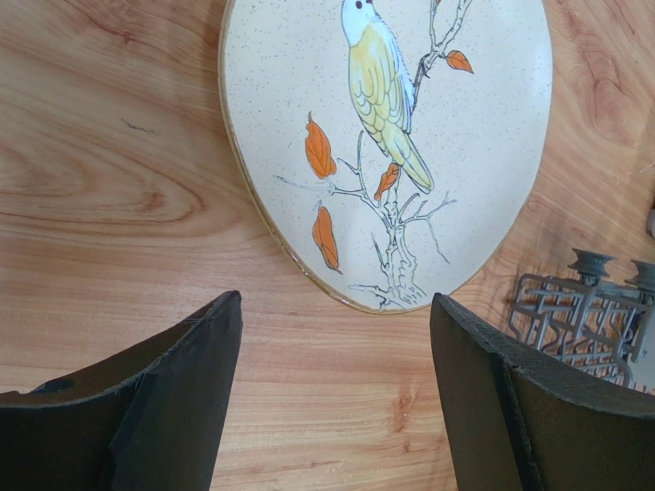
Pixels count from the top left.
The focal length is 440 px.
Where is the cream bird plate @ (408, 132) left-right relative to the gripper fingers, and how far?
Right by 3.6 cm
